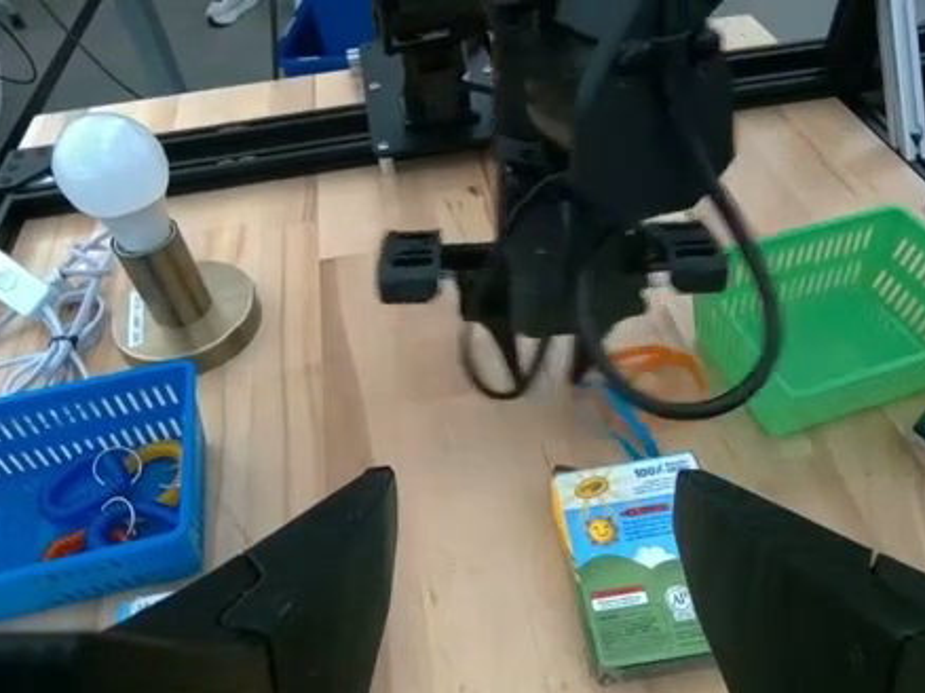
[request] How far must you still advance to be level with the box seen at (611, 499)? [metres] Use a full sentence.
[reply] The approach-axis offset between the TCP and the box seen at (611, 499) is 0.198 m.
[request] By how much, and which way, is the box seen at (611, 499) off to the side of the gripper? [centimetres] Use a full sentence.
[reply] To line the gripper up with the box seen at (611, 499), it needs to move 5.4 cm right.
